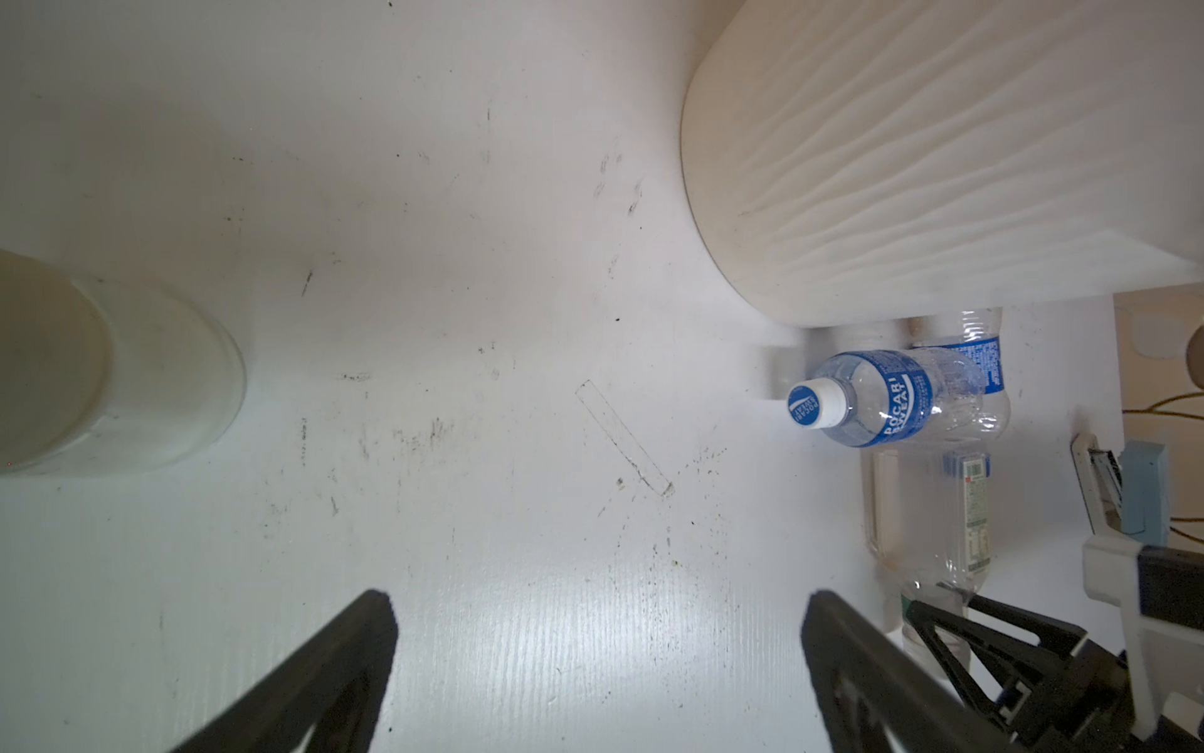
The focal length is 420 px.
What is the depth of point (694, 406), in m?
0.28
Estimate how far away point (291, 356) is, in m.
0.19
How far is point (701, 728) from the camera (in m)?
0.26
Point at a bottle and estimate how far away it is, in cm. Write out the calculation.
Location: (875, 396)
Endpoints: (884, 350), (889, 441)
Span in the image = √((889 − 884)² + (441 − 350)²) = 91 px
Actual span ≈ 5.7 cm
Distance = focal length × actual span ÷ span in the image = 420 × 5.7 ÷ 91 = 26.3 cm
